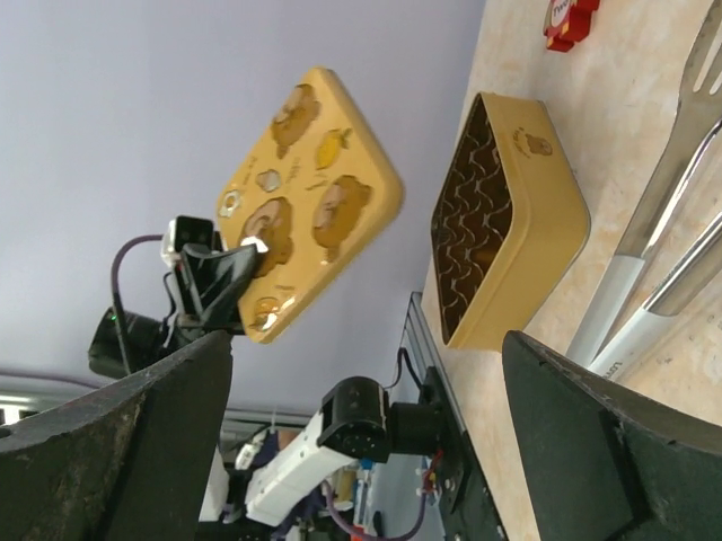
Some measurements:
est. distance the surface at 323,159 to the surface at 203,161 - 453 mm
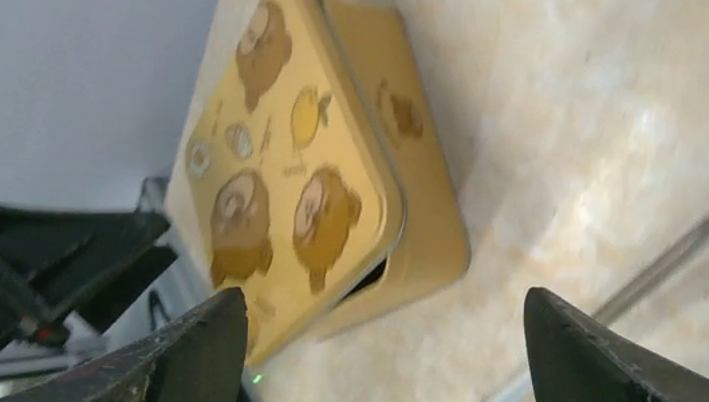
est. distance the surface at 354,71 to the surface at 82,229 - 175 mm
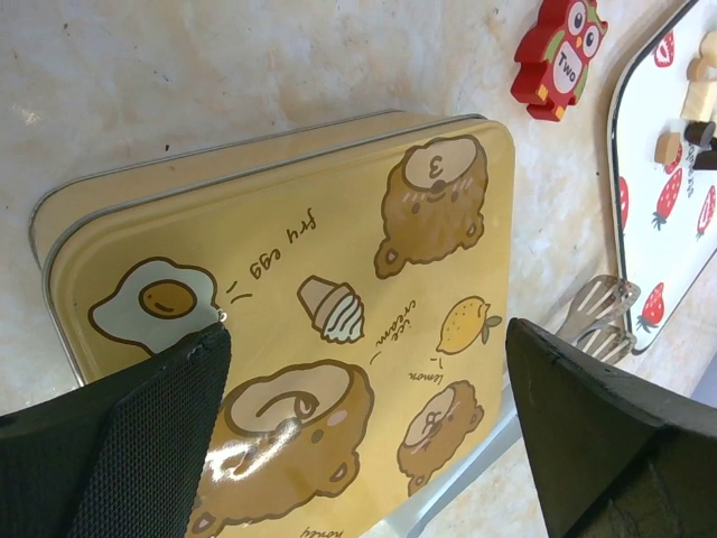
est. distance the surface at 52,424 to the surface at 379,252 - 122 mm
